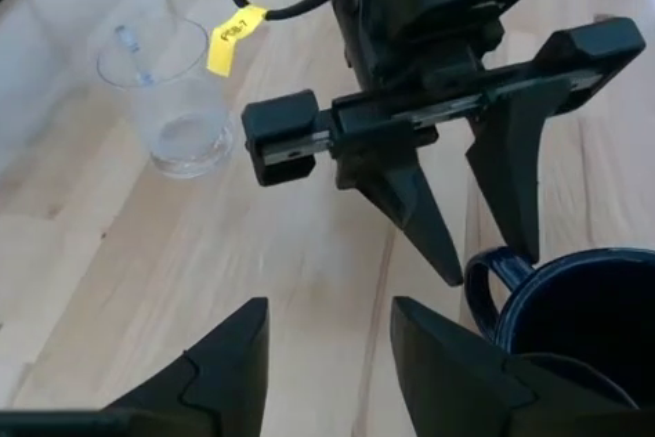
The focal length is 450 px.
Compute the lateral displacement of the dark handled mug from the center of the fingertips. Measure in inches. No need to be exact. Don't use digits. right by five inches
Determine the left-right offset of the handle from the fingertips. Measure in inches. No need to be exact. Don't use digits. right by three inches
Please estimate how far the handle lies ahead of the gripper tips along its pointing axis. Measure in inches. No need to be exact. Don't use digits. three inches
